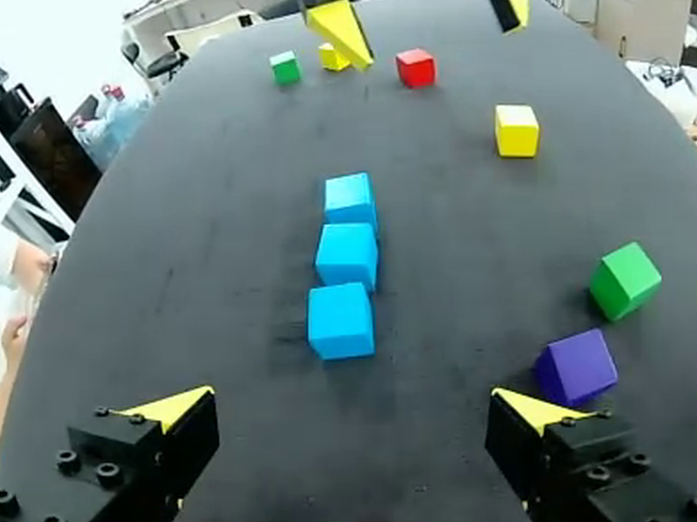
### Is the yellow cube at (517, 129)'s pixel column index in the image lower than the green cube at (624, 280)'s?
yes

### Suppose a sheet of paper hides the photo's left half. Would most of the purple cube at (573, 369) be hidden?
no

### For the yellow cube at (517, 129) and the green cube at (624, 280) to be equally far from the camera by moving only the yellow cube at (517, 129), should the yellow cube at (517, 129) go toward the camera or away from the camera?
toward the camera

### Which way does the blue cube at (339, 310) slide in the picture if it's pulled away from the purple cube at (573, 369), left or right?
left

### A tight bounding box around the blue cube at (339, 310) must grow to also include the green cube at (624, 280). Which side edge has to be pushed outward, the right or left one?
right

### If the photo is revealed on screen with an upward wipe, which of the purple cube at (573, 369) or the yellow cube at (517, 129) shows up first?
the purple cube

